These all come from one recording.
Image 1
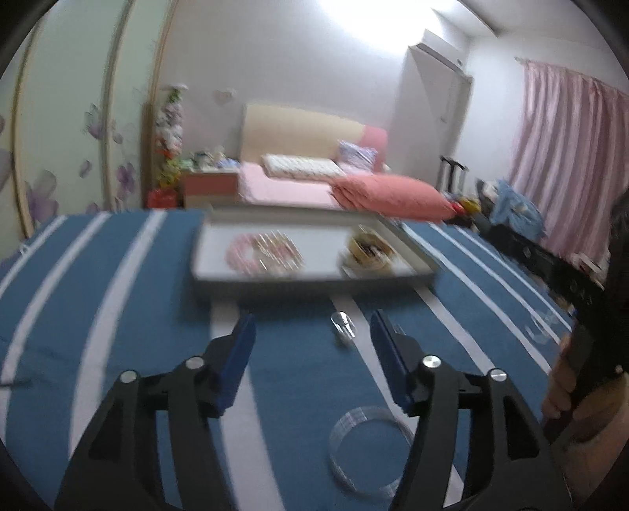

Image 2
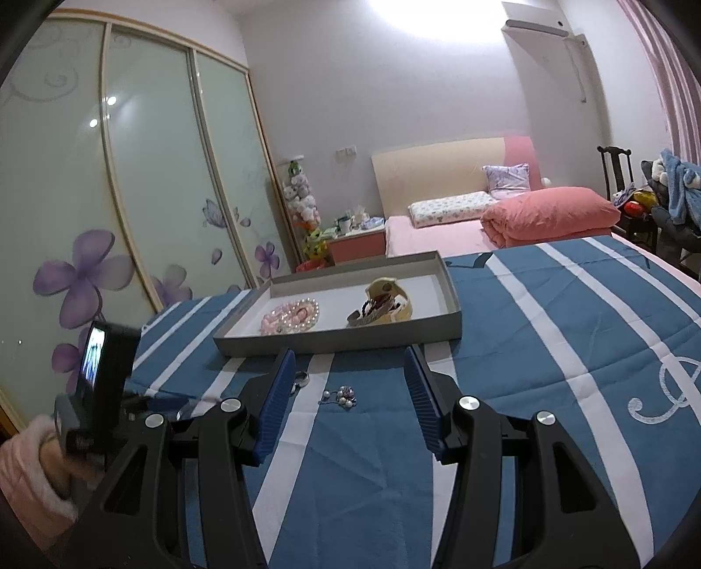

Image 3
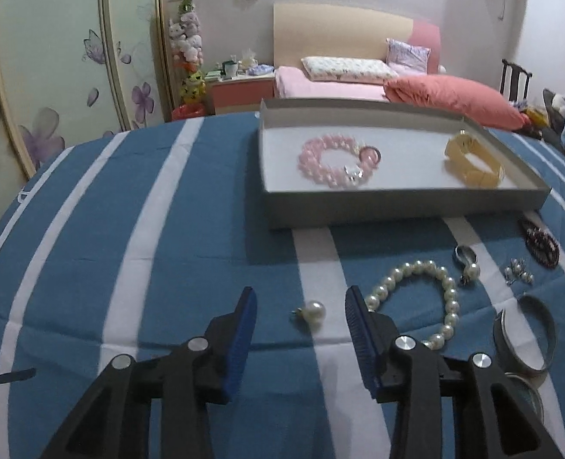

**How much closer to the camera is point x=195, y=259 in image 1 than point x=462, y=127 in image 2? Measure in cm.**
163.2

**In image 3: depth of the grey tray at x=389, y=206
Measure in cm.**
18.3

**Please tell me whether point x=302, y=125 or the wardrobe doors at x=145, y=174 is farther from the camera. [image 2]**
point x=302, y=125

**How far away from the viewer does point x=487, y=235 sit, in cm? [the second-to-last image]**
139.1

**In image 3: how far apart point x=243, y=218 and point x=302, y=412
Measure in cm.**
14.3

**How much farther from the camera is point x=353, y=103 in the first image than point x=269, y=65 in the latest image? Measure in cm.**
28.3

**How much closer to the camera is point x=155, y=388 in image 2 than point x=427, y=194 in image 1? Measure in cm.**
104.5

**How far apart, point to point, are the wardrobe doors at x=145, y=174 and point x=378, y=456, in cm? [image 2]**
141.4

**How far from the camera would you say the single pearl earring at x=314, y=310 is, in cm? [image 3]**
14.0

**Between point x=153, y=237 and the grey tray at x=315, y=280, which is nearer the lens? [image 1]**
grey tray at x=315, y=280

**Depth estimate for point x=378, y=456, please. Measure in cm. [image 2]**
17.5

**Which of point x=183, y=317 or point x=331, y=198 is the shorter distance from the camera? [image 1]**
point x=183, y=317

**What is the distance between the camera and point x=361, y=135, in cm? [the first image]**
219.6

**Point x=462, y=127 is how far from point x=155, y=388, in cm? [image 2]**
248.8

